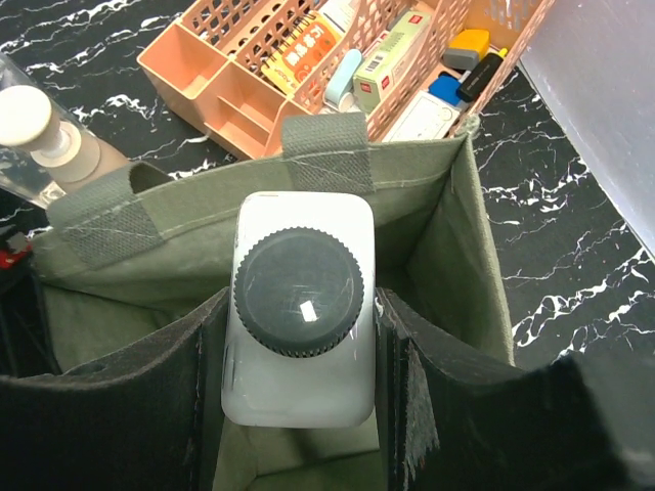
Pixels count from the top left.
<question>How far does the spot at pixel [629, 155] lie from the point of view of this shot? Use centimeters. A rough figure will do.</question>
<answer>45</answer>
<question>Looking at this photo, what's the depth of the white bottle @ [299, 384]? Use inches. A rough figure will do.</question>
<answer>5</answer>
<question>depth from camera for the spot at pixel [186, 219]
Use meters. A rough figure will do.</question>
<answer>0.19</answer>
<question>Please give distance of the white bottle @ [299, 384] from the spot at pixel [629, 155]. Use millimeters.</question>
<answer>507</answer>
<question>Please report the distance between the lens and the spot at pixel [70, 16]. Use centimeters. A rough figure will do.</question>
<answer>55</answer>
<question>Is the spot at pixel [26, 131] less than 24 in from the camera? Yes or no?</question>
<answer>Yes.</answer>
